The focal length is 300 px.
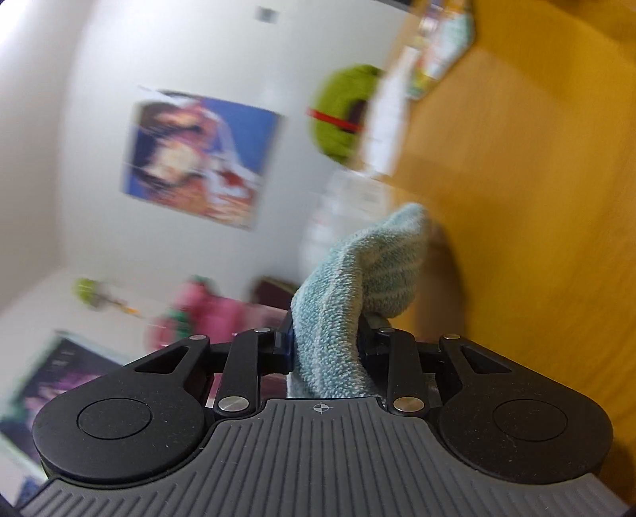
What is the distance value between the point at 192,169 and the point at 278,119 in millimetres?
575

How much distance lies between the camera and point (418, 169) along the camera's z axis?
29.5 cm

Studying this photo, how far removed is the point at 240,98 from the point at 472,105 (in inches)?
60.42

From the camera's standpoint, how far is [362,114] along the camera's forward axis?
1308 millimetres

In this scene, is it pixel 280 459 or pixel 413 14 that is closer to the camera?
pixel 280 459

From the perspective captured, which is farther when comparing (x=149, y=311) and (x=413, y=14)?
(x=149, y=311)

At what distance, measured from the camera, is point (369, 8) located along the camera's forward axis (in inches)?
48.44

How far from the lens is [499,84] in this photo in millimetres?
164

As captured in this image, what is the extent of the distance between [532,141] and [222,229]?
5.749 feet

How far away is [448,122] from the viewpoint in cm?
24.3

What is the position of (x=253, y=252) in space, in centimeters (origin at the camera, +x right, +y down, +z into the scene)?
(-43.9, 0.5, 178.4)

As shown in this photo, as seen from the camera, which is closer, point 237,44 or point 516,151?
point 516,151

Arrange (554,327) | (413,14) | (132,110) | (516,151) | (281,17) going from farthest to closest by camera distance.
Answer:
1. (132,110)
2. (281,17)
3. (413,14)
4. (516,151)
5. (554,327)

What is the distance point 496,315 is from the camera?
5.35 inches

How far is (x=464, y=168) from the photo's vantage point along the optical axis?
0.204 m

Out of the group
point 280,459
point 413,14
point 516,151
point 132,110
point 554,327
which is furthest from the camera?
point 132,110

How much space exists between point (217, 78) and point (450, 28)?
4.997ft

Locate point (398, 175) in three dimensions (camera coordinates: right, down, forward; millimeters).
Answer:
(91, -95, 356)

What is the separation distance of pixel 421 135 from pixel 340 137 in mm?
1129

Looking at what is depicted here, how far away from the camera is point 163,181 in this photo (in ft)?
5.197

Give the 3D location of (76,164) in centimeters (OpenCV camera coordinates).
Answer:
(-177.5, -62.1, 149.1)

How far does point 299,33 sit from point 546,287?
1.705 meters

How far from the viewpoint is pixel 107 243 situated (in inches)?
68.09
